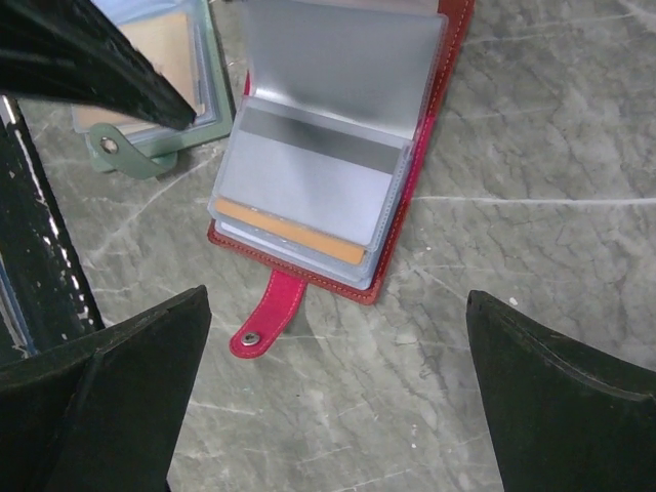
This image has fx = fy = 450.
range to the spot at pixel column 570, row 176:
19.7 cm.
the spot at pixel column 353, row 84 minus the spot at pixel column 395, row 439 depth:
-3.3 cm.
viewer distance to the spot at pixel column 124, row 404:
9.7 cm.
